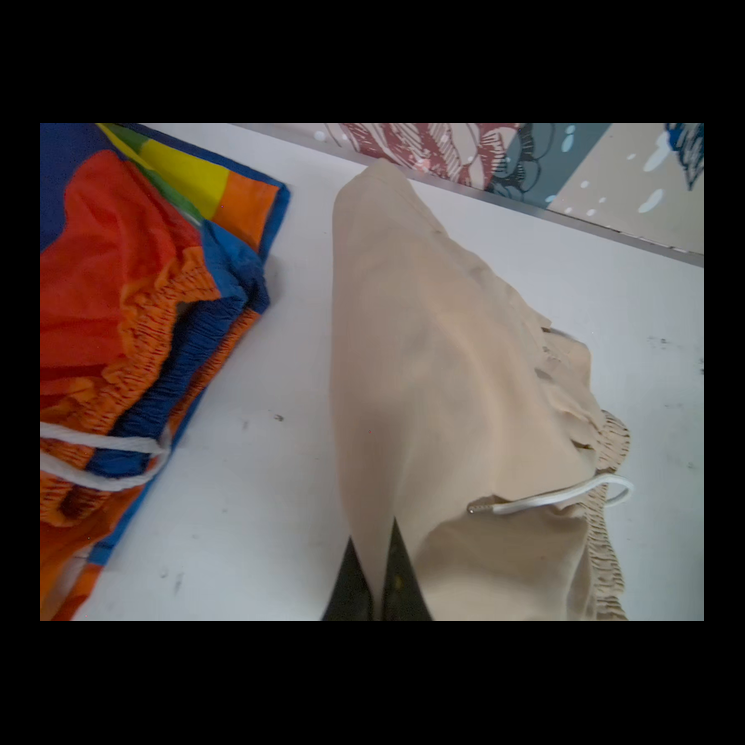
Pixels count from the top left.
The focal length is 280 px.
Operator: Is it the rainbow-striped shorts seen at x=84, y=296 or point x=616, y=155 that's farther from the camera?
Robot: point x=616, y=155
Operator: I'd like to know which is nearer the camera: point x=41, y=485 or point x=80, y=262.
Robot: point x=41, y=485
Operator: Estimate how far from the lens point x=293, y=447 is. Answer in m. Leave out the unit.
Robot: 0.210
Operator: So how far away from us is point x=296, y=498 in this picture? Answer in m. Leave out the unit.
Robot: 0.202
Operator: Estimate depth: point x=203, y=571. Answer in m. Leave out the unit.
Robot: 0.181
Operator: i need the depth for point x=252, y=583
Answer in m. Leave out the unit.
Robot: 0.185
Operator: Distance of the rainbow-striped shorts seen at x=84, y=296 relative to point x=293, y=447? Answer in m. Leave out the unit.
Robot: 0.154
